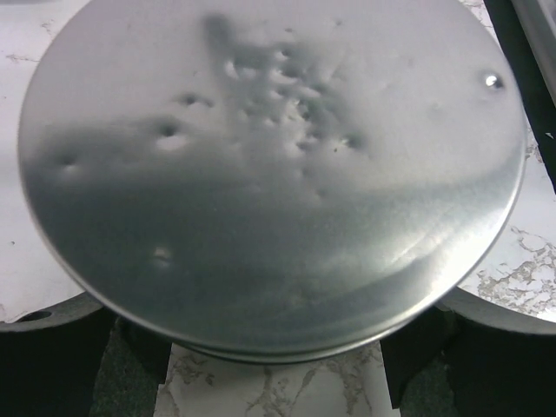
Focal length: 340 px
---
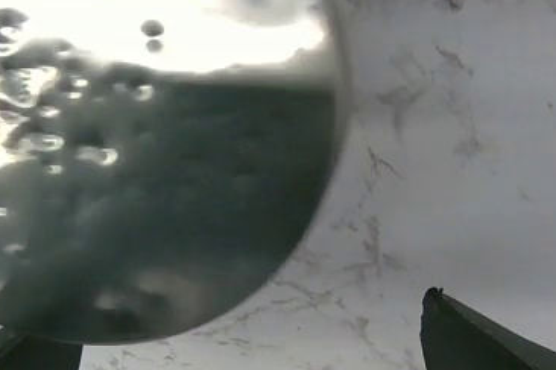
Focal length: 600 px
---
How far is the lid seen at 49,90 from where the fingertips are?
~3.2 inches
